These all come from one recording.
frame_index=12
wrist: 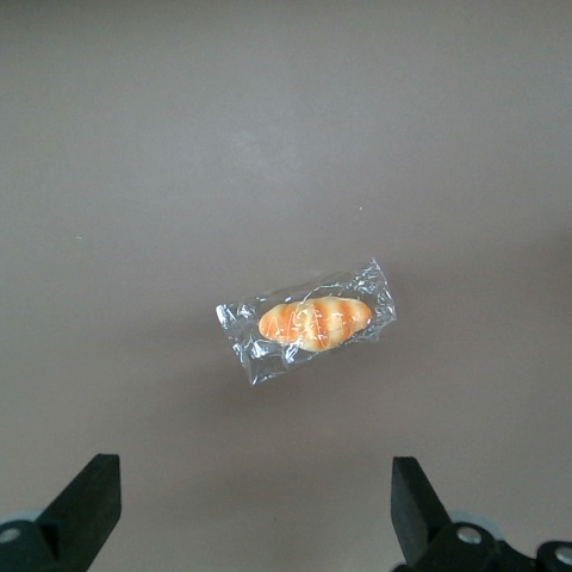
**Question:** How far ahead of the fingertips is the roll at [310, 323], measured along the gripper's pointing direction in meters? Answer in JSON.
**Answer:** {"result_m": 0.367}

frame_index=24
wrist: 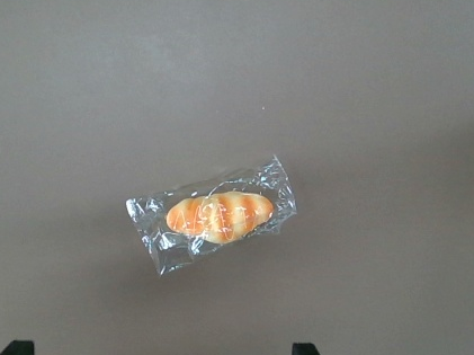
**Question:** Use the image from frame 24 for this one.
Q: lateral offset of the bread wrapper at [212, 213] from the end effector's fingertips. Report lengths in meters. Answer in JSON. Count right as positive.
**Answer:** {"right_m": 0.038}

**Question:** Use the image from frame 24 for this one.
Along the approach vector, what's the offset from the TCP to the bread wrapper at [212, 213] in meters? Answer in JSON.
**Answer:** {"result_m": 0.368}

